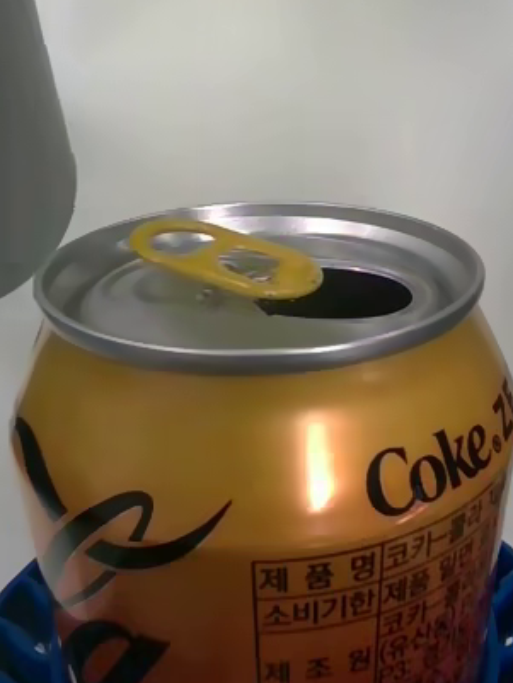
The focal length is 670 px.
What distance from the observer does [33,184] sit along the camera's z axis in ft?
1.04

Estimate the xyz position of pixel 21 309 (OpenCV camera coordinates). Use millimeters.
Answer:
(-137, -19, 395)

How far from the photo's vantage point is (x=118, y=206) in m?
0.41

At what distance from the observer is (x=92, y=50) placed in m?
0.44

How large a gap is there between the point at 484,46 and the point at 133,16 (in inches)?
9.54

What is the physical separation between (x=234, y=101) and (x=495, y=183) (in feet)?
0.59

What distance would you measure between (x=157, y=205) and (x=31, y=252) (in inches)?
3.34

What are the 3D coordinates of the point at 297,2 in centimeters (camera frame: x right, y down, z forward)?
(2.8, -23.5, 45.4)

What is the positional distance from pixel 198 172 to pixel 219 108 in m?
0.05

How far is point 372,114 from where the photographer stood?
1.434ft

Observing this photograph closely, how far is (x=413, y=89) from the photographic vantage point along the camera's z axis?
17.45 inches

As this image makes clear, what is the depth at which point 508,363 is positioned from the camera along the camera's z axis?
0.40 meters

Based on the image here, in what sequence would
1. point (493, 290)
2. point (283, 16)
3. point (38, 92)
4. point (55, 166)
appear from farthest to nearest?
point (283, 16) > point (493, 290) > point (55, 166) > point (38, 92)

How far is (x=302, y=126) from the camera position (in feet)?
1.42

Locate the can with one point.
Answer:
(271, 522)

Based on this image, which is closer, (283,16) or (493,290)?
(493,290)

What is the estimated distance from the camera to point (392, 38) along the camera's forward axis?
452 mm
